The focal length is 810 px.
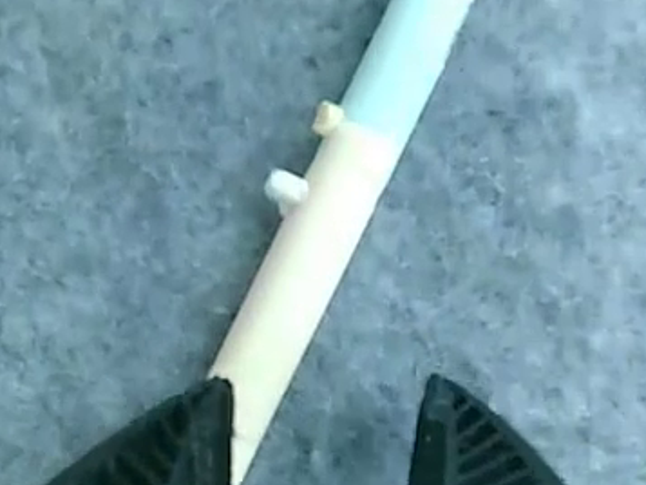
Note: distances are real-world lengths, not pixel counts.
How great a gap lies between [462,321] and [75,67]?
0.077 meters

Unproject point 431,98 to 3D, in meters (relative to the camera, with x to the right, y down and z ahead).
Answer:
(0.018, -0.024, 0.135)

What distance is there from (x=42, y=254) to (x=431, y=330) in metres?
0.065

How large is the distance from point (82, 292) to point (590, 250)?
8.3 cm

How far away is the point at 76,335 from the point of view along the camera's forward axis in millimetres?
133

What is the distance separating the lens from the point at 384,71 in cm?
13.0

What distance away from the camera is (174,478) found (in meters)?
0.103

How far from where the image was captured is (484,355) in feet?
0.435

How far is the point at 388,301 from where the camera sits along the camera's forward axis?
0.133 m

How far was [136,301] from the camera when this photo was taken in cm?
13.3

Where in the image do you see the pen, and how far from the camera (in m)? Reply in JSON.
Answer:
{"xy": [389, 107], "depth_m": 0.129}

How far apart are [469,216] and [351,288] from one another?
22 millimetres

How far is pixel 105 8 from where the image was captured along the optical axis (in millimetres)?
136

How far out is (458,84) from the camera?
135mm

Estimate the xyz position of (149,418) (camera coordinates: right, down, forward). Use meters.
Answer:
(-0.024, 0.024, 0.111)
